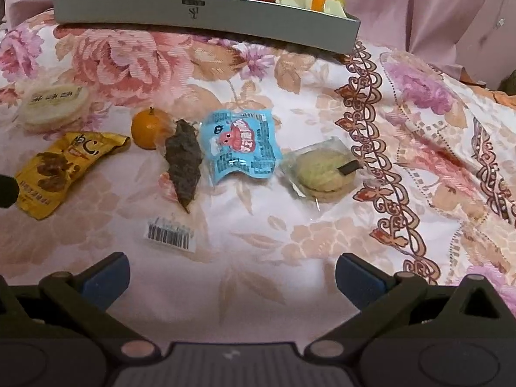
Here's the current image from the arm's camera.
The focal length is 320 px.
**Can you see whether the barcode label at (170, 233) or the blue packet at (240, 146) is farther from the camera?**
the blue packet

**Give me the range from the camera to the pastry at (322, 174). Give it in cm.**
22.5 cm

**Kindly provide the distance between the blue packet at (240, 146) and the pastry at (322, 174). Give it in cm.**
6.7 cm

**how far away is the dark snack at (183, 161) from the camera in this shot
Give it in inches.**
8.9 in

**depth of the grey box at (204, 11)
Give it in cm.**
28.3 cm

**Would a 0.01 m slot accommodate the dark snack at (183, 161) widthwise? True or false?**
false

